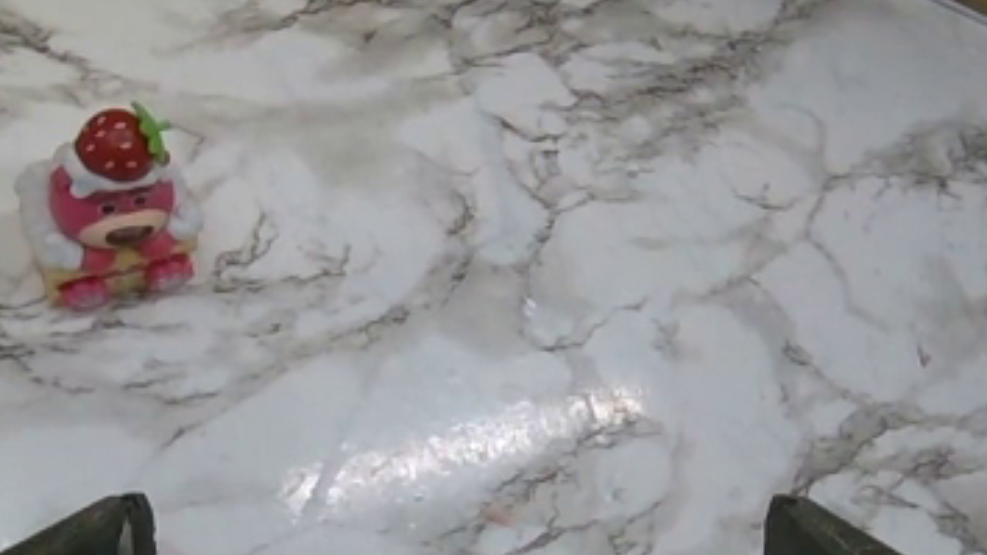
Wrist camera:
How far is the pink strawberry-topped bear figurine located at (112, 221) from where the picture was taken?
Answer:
32.5 centimetres
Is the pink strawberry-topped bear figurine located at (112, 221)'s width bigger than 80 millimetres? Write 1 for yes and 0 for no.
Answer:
0
